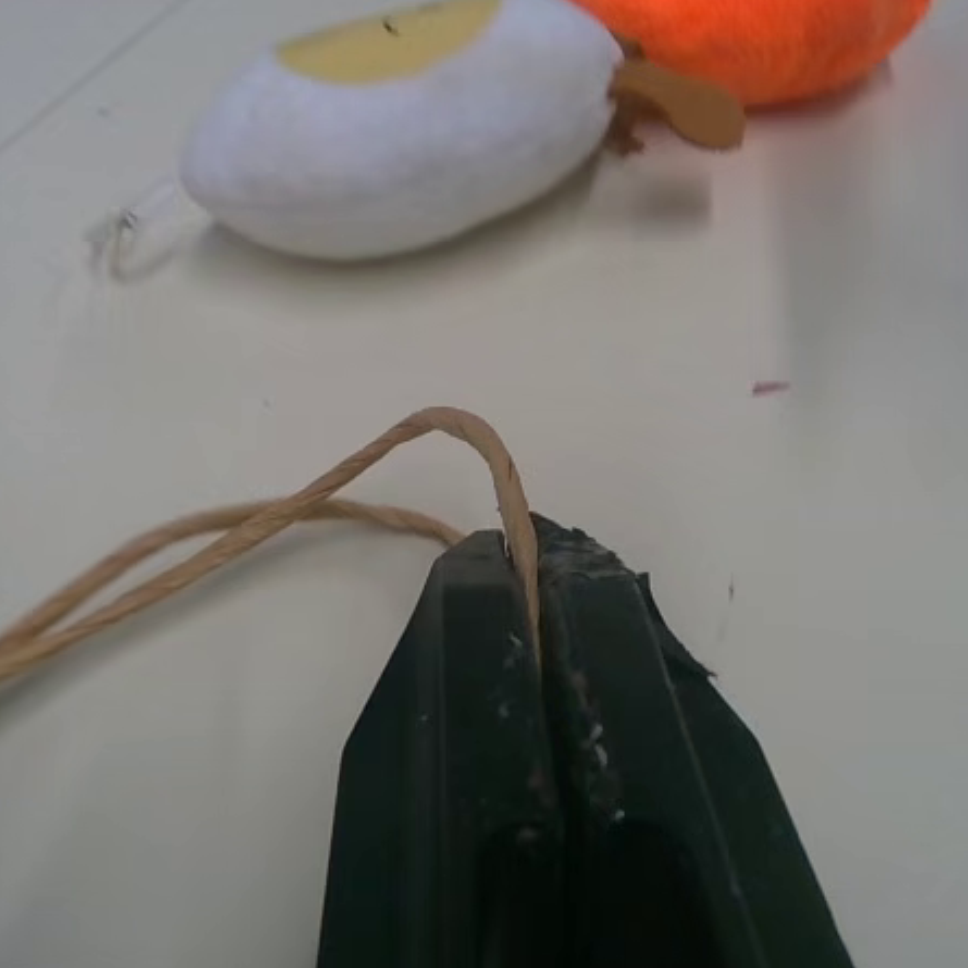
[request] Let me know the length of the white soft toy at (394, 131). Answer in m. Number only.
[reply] 0.097
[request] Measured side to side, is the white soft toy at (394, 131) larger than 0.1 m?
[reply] no
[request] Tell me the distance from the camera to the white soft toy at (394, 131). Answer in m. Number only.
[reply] 0.168
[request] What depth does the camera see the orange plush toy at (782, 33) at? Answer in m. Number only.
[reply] 0.192
